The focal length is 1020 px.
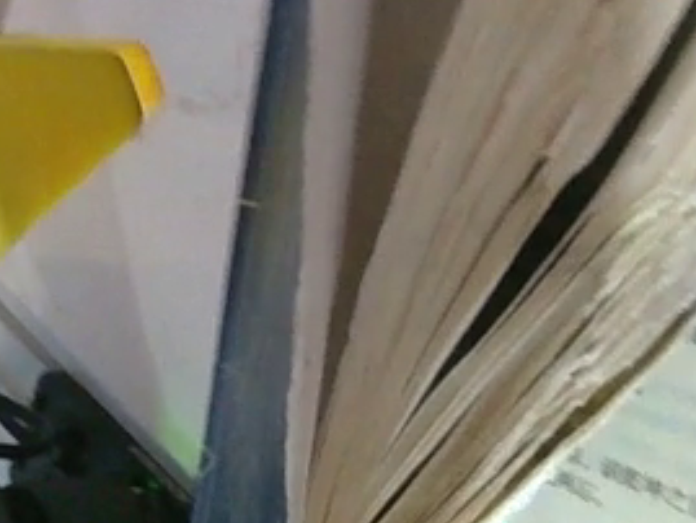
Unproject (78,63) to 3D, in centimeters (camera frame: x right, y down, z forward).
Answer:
(-4.4, -3.2, 16.2)

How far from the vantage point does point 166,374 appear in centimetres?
45.7

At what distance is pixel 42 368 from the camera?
52.2 centimetres

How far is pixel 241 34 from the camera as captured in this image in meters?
0.43

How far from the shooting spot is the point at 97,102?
16.5cm

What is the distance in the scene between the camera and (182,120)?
45.9cm

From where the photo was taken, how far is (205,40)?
453mm

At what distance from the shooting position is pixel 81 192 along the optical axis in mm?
510

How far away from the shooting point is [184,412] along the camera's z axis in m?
0.45

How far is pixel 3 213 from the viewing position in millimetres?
152
